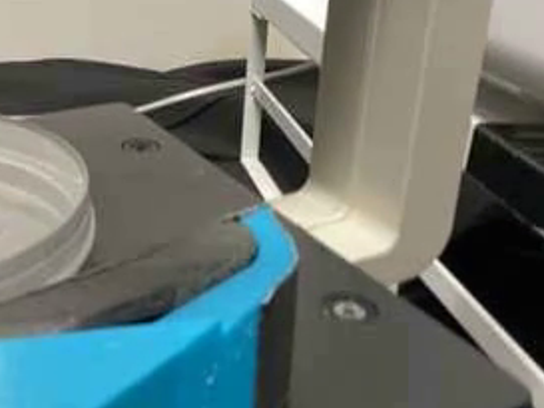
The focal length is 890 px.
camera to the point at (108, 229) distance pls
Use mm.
About 213mm from the camera.

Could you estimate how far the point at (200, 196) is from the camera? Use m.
The depth is 0.232m.

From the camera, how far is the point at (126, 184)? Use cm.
I'd estimate 23.3cm.

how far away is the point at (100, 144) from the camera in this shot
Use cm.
25.4cm.

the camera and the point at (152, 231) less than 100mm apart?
Nope.

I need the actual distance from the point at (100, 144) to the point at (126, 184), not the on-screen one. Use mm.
About 26mm apart.

